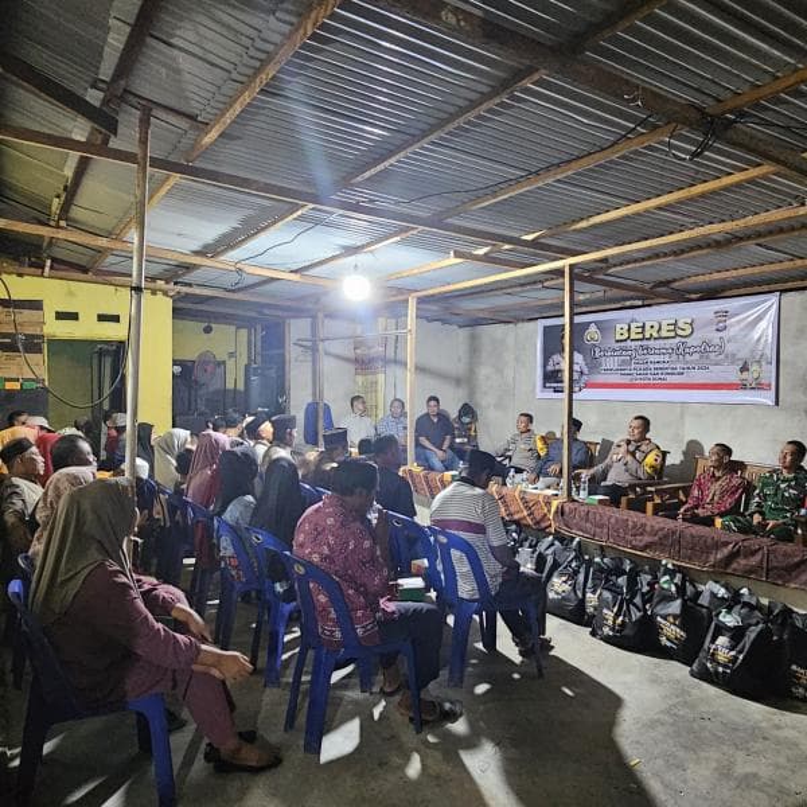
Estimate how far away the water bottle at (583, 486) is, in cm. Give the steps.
Opposite edges: (584, 472), (583, 500)
True size ≈ 29.9 cm
Size in pixels = √((584 − 583)² + (500 − 472)²) = 28 px
Focal length ≈ 610 px
Distance from the camera = focal length × true size ÷ size in pixels = 610 × 29.9 ÷ 28 = 651.4 cm
